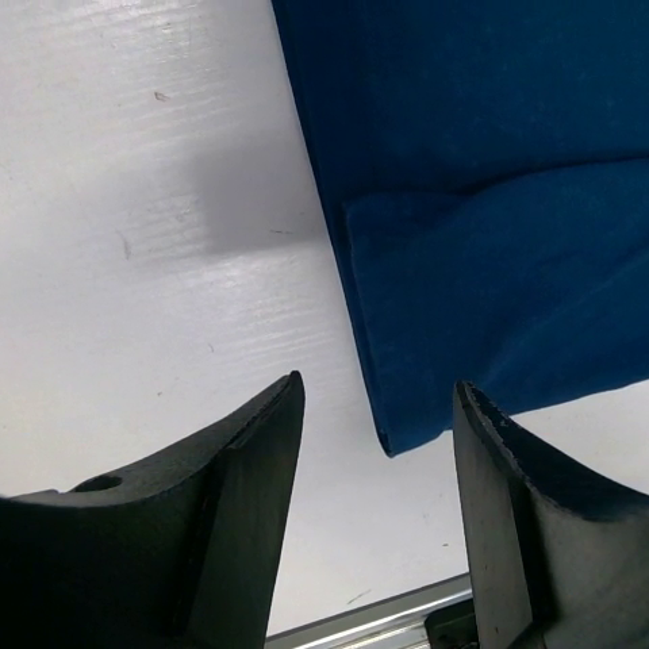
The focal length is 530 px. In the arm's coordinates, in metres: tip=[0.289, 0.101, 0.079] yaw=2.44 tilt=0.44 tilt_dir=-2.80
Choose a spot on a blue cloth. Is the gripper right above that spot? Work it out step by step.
Blue cloth: pixel (431, 102)
Going straight down, the gripper lands at: (343, 287)
Error right in the image ≈ 0.033 m
Error up in the image ≈ 0.069 m
Image right, in the arm's axes = (cos(yaw), sin(yaw)) = (cos(2.44), sin(2.44)) = (-0.764, 0.645)
Image up, in the arm's axes = (-sin(yaw), cos(yaw)) = (-0.645, -0.764)
Move = error right * image right + error up * image up = 0.033 * (-0.764, 0.645) + 0.069 * (-0.645, -0.764) = (-0.070, -0.031) m
Target = tip + move = (0.289, 0.101) + (-0.070, -0.031) = (0.219, 0.070) m
Distance to move = sqrt((-0.070)^2 + (-0.031)^2) = 0.077 m
Lined up (within 0.02 m)? 0.077 >= 0.02, so no
